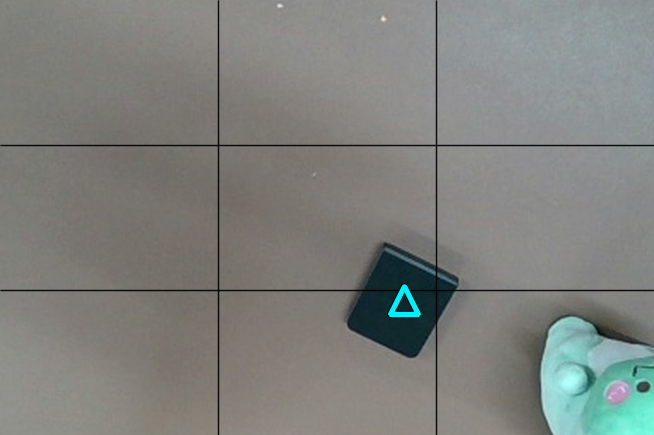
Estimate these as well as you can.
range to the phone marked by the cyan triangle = 22.8 inches
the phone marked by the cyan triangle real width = 2.8 inches
